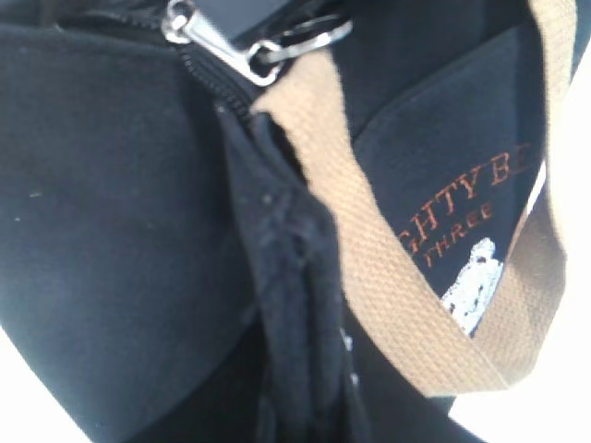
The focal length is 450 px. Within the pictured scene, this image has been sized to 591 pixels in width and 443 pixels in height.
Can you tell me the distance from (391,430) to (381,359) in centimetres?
2.2

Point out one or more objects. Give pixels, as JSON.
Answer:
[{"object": "zipper", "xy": [208, 69]}]

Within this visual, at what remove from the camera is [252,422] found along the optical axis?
0.07 metres

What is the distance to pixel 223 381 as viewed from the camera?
3.06 inches

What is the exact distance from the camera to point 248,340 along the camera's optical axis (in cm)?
9.2

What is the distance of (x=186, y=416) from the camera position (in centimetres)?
6.7

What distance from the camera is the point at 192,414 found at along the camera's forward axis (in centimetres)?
6.7

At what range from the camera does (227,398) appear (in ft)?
0.24

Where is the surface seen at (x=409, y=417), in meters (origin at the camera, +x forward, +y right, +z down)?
(0.068, 0.017, 0.031)

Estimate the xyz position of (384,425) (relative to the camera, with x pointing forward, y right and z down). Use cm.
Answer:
(6.6, 1.2, 3.1)

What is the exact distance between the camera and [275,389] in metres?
0.08

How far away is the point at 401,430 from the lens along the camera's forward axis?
6.4 cm
